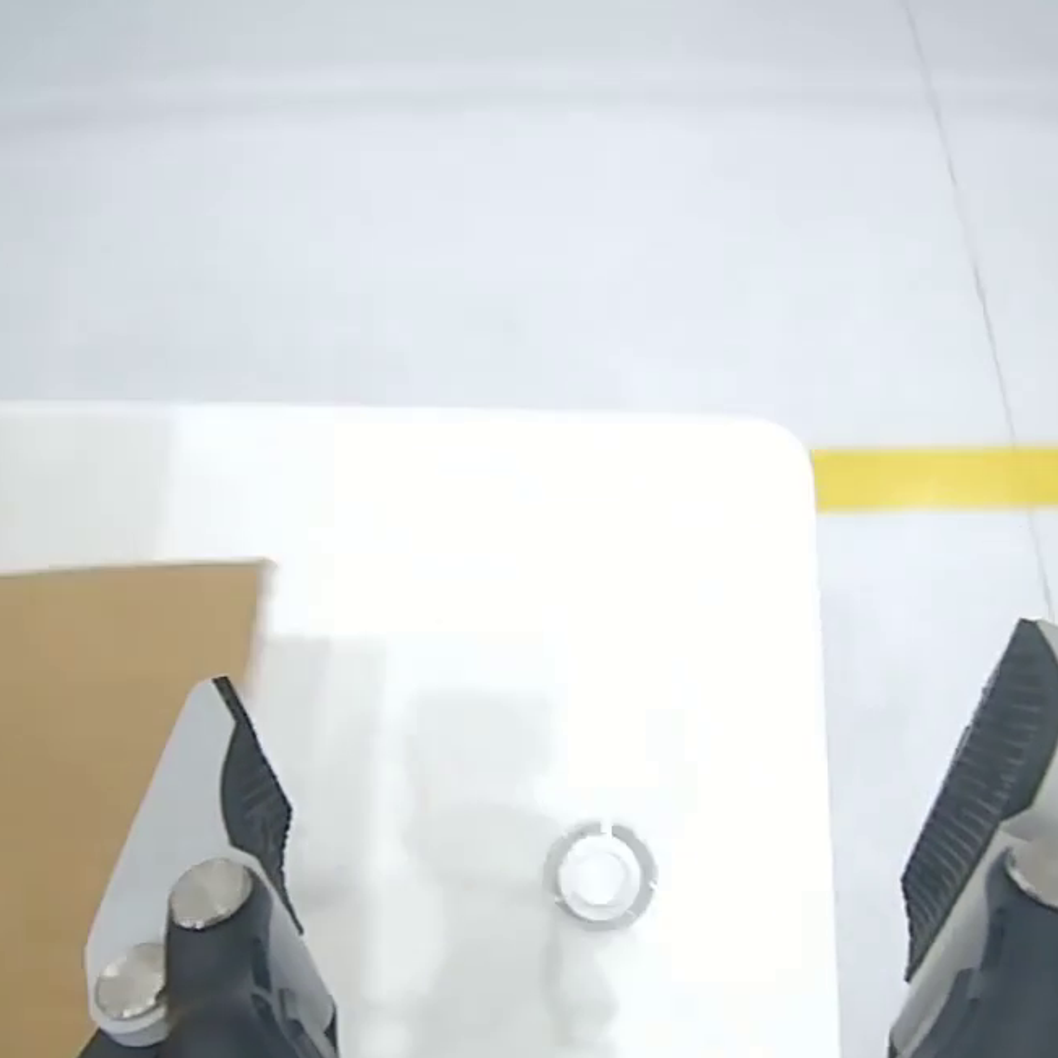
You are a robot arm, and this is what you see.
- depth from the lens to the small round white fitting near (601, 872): 0.345 m
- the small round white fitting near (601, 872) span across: 0.049 m
